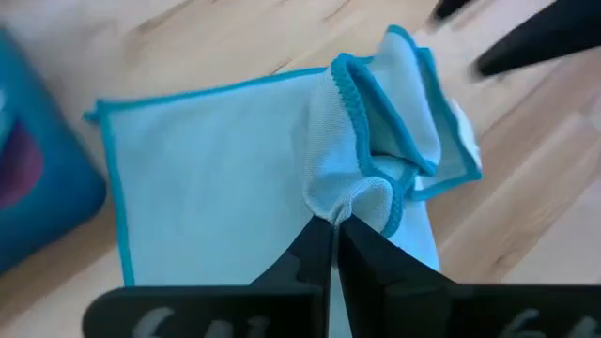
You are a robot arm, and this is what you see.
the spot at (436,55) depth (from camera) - 24.3 cm
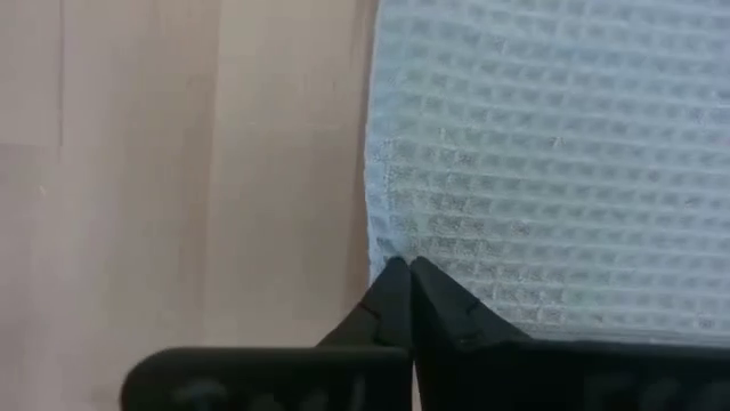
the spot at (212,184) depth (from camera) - 11.3 cm
